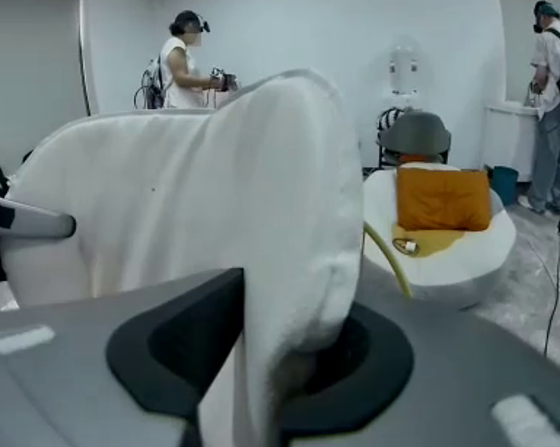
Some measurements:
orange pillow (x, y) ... (442, 198)
